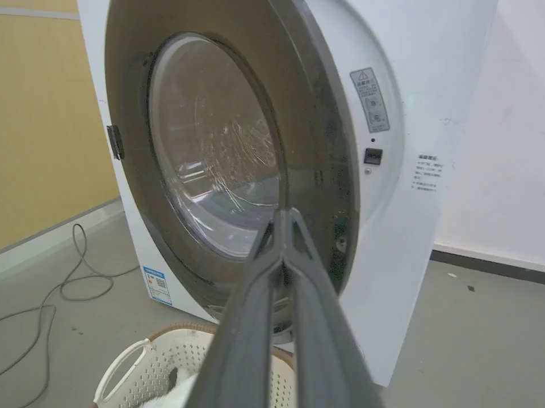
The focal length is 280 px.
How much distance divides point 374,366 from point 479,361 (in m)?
0.29

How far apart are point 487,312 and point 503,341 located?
9.2cm

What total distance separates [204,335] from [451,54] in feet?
1.86

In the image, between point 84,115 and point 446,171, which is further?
point 84,115

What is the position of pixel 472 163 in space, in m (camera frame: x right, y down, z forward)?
(0.556, -0.113, 0.754)

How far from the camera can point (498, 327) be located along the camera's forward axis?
2.215 ft

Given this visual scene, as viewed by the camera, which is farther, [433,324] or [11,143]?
[11,143]

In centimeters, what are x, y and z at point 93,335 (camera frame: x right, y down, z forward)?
(-44.5, 33.0, 69.2)

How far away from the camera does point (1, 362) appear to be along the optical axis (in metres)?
0.62

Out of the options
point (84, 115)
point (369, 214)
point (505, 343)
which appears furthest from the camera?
point (84, 115)

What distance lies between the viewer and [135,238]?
66.2 cm

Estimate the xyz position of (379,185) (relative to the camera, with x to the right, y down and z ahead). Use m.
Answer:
(0.151, -0.026, 0.390)

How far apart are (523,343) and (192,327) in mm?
770

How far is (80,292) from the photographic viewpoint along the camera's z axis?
0.83 metres

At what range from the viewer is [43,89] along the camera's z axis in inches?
35.23

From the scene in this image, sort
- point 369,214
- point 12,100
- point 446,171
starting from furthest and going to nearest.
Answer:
point 12,100
point 369,214
point 446,171

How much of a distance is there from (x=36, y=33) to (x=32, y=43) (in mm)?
33

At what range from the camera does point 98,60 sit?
19.22 inches

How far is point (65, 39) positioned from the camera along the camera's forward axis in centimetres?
91.1

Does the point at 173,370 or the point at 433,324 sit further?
the point at 433,324

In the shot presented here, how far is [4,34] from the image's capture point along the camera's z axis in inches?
30.30

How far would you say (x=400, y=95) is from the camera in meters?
0.32

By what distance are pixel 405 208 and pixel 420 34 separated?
208 millimetres
